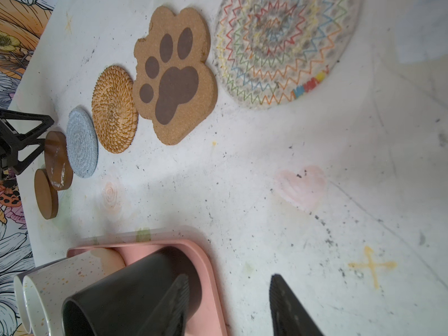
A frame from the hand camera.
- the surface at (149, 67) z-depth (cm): 21.5
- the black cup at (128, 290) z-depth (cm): 15.7
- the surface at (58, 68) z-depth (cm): 35.9
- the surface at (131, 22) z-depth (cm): 23.6
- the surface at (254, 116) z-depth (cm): 15.9
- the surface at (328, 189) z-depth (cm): 13.2
